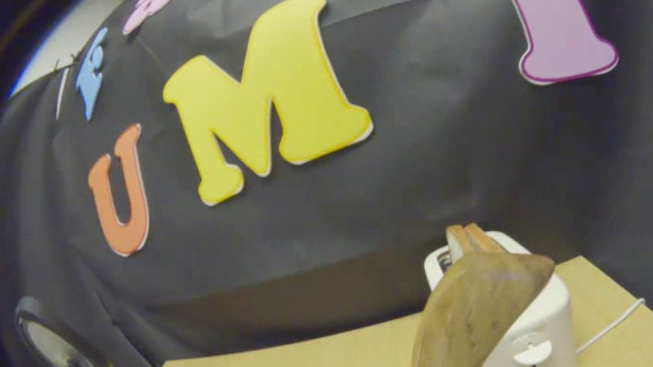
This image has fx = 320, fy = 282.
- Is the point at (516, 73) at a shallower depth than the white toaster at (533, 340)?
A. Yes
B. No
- B.
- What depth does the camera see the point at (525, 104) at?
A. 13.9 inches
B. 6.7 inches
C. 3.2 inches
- A.
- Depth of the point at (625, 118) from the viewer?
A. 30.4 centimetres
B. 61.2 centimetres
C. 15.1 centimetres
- A.
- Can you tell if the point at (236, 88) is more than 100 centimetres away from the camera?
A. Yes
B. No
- B.
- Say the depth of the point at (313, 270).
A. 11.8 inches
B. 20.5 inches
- B.
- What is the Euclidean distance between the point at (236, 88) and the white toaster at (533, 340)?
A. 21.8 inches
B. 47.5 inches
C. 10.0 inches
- A.
